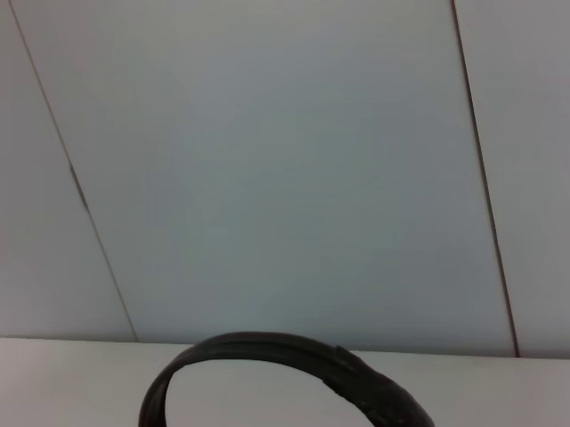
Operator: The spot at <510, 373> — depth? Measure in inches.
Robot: 15.1 inches.
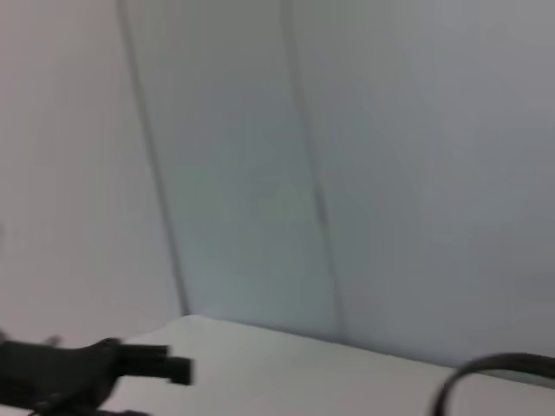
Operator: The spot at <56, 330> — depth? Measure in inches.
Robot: 31.9 inches.
